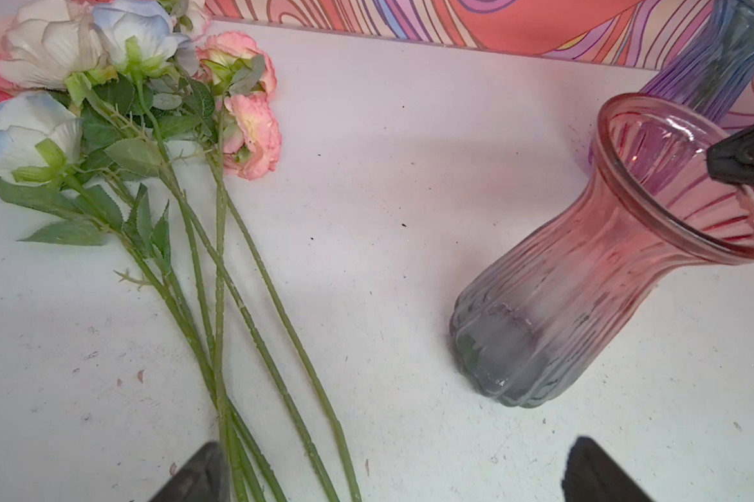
Query: left or right to line up w/ the pale blue rose at pixel [26, 139]?
(A) left
(B) right
Result: (A)
Query: left or right to line up w/ the pink vase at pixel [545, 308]?
(A) right
(B) left
Result: (A)
Query: left or right to line up w/ the frilly pink bloom at pixel [249, 163]?
(A) right
(B) left
Result: (B)
Query: Forward distance along the approach axis, fingertips to the pink vase?
(A) 15.9 cm
(B) 33.0 cm
(C) 68.6 cm
Result: (A)
Query: How far ahead of the fingertips, along the gripper's axis, is the frilly pink bloom at pixel [249, 163]?
(A) 63.2 cm
(B) 126.7 cm
(C) 253.8 cm
(D) 31.5 cm
Result: (D)
